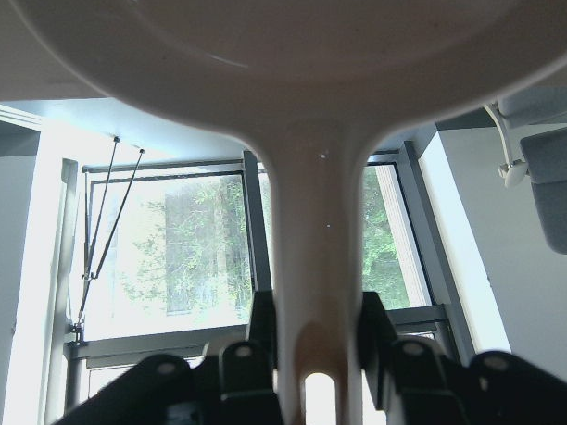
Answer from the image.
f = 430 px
The surface at [400, 373] appears at a camera distance of 97 millimeters.
The difference in camera distance, the surface at [447, 76] minus the surface at [552, 416], is 69 millimeters.
The camera sees the surface at [298, 110] at a depth of 157 millimeters.
The depth of the surface at [454, 382] is 94 millimeters.
